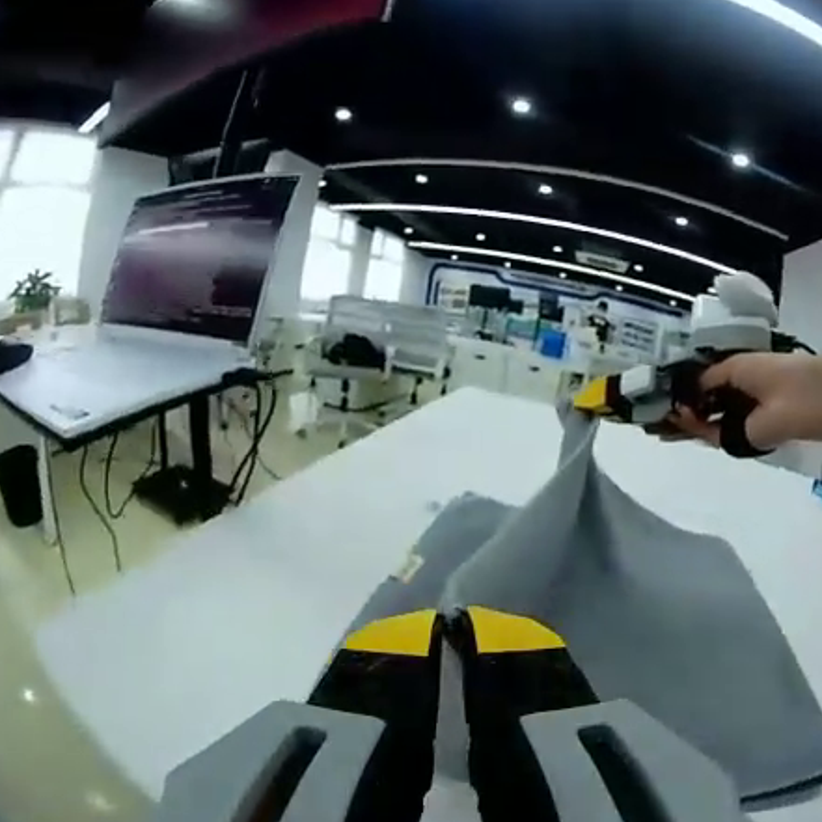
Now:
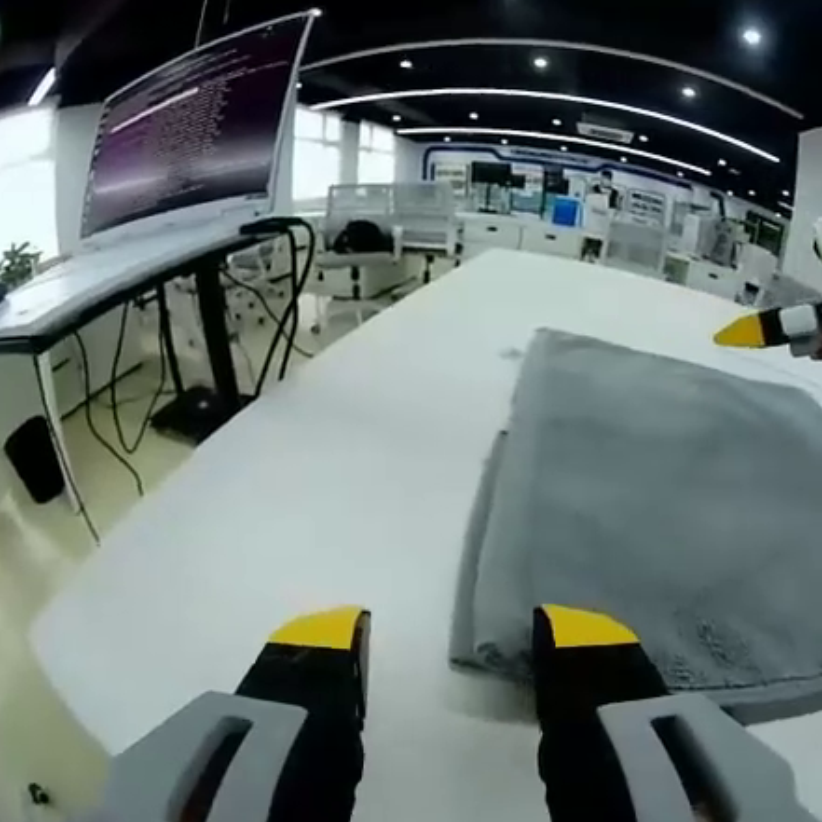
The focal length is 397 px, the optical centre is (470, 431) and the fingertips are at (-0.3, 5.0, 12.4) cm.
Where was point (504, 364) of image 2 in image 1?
[424, 515]
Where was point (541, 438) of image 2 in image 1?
[422, 585]
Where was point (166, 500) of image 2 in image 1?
[149, 581]
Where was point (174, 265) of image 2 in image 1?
[170, 401]
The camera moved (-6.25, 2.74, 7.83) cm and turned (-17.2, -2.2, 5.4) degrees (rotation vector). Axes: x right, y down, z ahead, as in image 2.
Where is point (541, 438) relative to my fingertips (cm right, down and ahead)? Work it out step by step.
Same point in image 1: (422, 585)
Lens distortion: small
With the camera's turn undone = (422, 585) rotated by (17.2, 2.2, -5.4) degrees = (448, 461)
Shift in x = 448 - 541 = -93 px
Pixels from centre = 448 - 470 = -22 px
Depth = (focal length × move right - pixels from centre × move ahead) / shift = (397 × (-6.25) - (-22) × 7.83) / (-93) = (-2481.25 - (-172.26)) / (-93) = -2308.99 / (-93) = 24.8 cm
Right of the camera = (x - centre x) × depth / focal length = (541 - 470) × 24.8 / 397 = 4.4 cm
Down from the camera = (y - centre y) × depth / focal length = (438 - 431) × 24.8 / 397 = 0.4 cm
Offset = (right, down, depth) - fingertips = (4.4, 0.4, 24.8) - (-0.3, 5.0, 12.4) = (4.7, -4.6, 12.4) cm
Would closing now pinch that exact spot? no
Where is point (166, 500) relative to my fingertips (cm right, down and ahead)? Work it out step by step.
Same point in image 1: (149, 581)
Lens distortion: too large to triangulate
Depth ≈ 16.8 cm
Right of the camera ≈ -16.7 cm
Down from the camera ≈ 3.8 cm
Offset = (right, down, depth) - fingertips = (-16.7, 3.8, 16.8) - (-0.3, 5.0, 12.4) = (-16.4, -1.2, 4.4) cm
Would closing now pinch that exact spot? no
